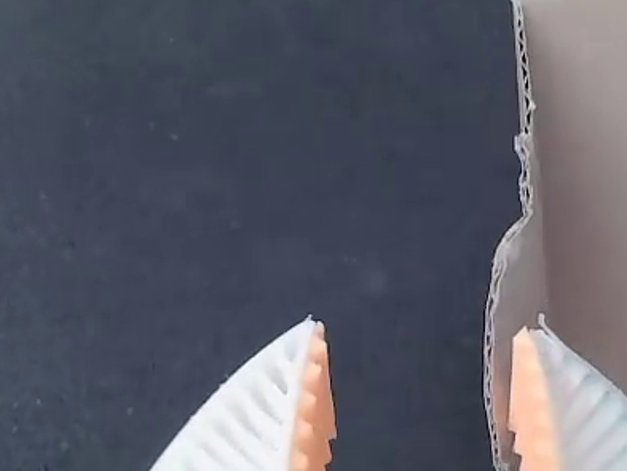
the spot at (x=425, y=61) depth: 404 mm
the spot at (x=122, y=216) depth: 341 mm
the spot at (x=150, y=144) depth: 360 mm
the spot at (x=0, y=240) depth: 328 mm
